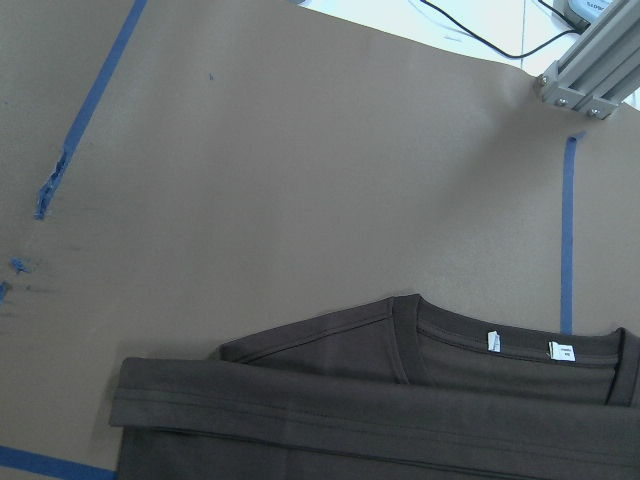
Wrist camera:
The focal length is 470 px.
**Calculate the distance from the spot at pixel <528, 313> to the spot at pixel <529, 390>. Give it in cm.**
5.8

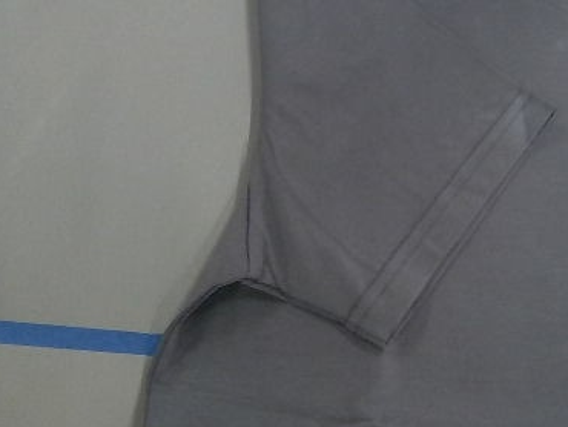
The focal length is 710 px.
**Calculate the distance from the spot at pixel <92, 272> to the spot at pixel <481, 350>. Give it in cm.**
18.8

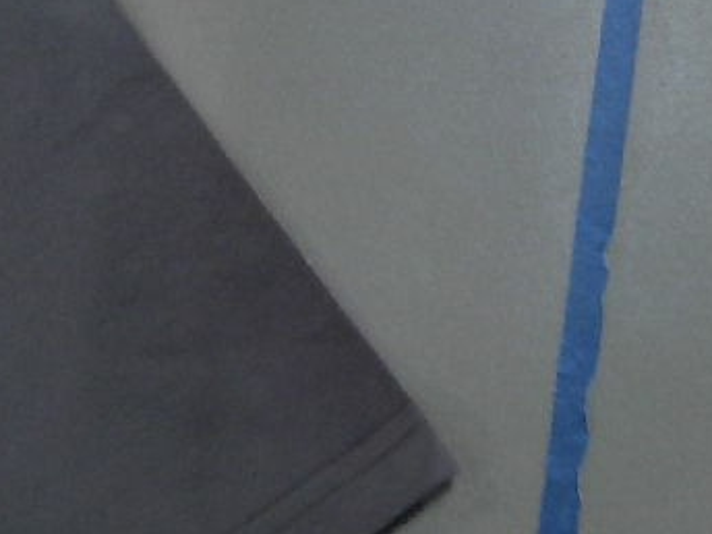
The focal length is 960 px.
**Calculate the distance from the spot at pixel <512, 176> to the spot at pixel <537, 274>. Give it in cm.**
2.8

